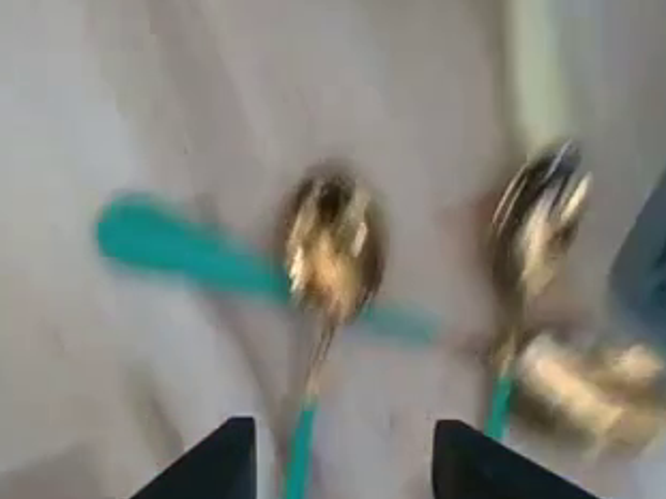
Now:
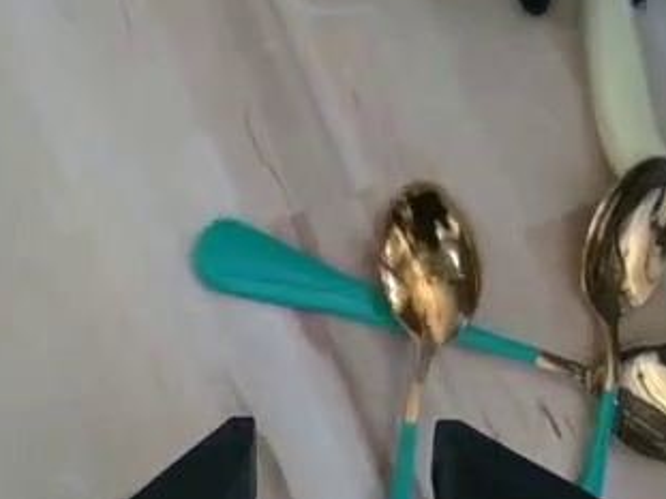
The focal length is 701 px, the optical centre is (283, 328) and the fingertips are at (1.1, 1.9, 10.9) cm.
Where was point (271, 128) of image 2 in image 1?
[182, 105]
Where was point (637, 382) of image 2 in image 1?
[535, 359]
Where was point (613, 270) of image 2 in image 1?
[518, 256]
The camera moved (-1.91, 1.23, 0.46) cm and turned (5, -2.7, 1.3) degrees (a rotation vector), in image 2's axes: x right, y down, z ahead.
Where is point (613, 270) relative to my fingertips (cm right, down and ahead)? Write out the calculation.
Match in image 1: (518, 256)
Lens distortion: small
Corrected for the turn = (518, 256) rotated by (-5, 2.7, -1.3) degrees = (553, 311)
Parallax in x = 553 - 613 = -60 px
Pixels from centre = 553 - 283 = 270 px
Depth = (focal length × move right - pixels from centre × move ahead) / parallax = (701 × (-1.91) - 270 × 0.46) / (-60) = (-1338.91 - 124.2) / (-60) = -1463.11 / (-60) = 24.4 cm
Right of the camera = (x - centre x) × depth / focal length = (613 - 283) × 24.4 / 701 = 11.5 cm
Down from the camera = (y - centre y) × depth / focal length = (270 - 328) × 24.4 / 701 = -2.0 cm
Offset = (right, down, depth) - fingertips = (11.5, -2.0, 24.4) - (1.1, 1.9, 10.9) = (10.4, -3.9, 13.5) cm
Is that point where the fingertips would close? no
